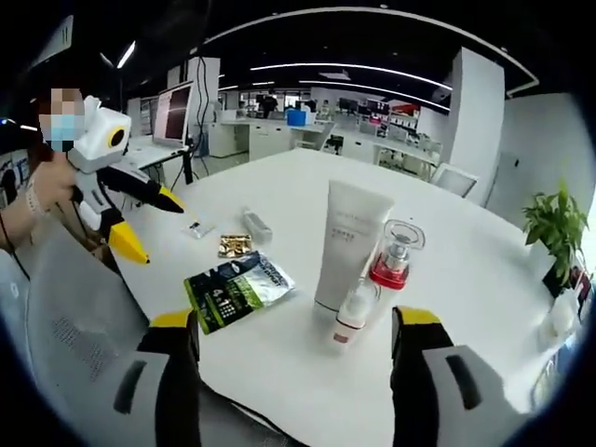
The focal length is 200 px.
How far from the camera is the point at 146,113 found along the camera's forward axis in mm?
3173

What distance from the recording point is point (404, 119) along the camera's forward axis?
13.492ft

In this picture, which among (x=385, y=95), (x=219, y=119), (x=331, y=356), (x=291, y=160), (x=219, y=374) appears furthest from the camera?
(x=385, y=95)

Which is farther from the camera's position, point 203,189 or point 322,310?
point 203,189

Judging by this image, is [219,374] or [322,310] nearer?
[219,374]

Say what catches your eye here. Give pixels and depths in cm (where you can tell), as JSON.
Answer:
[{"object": "round white table", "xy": [483, 279]}, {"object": "gold sachet", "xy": [235, 245], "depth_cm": 36.7}, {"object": "small pale tube", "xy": [256, 224], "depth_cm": 38.8}, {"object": "red collar", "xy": [389, 274], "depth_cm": 15.5}, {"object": "small white pump bottle", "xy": [352, 317], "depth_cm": 15.6}, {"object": "tall white tube", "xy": [346, 245], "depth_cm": 18.1}]

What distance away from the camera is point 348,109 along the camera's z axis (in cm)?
434.8

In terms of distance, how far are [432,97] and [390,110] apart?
54.63 inches

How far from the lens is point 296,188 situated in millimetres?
630

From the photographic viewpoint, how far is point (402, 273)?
154 mm

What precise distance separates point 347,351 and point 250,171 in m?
0.699

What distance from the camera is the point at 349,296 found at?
0.160 m

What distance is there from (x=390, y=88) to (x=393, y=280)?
18.775ft

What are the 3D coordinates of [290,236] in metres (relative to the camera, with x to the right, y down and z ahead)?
(-0.011, 0.026, 0.408)

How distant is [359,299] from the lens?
148mm

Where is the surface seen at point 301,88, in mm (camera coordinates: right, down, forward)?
(156, -3735, 4487)

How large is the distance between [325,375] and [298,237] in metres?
0.273

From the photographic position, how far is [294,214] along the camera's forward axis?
485 mm
